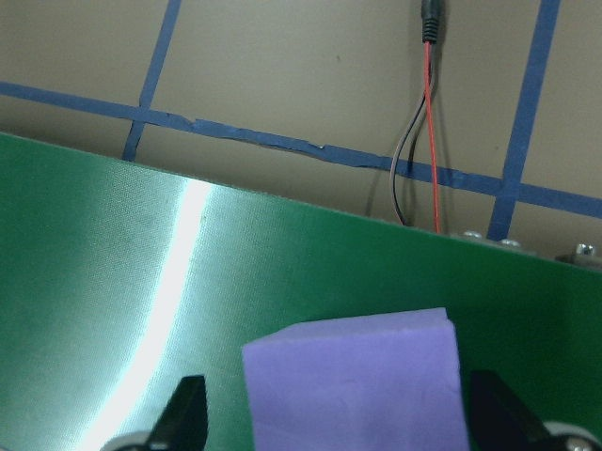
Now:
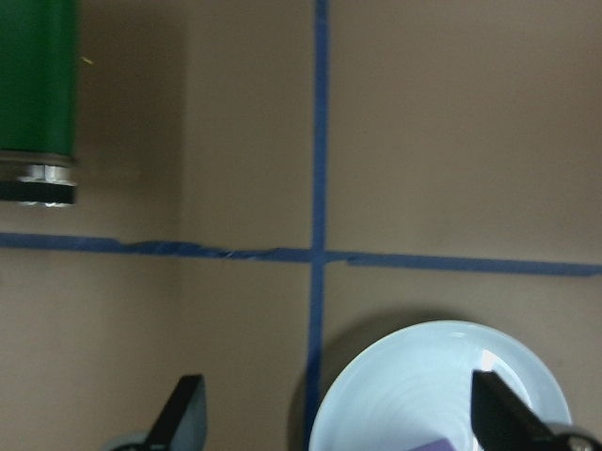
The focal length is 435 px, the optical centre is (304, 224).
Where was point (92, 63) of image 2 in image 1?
out of view
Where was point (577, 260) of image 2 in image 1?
out of view
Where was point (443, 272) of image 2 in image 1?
out of view
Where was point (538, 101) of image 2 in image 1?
out of view
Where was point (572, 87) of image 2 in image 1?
out of view
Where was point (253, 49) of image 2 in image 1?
out of view
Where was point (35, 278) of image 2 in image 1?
out of view
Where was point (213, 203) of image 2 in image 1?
out of view
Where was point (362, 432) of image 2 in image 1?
out of view
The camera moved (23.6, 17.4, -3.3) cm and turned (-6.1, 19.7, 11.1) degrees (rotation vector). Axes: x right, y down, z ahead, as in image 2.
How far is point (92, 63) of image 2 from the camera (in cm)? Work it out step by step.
Same point in image 1: out of view, so can't triangulate
Depth ≈ 29.5 cm
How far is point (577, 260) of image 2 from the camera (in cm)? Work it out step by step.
Same point in image 1: out of view, so can't triangulate
Depth ≈ 32.8 cm
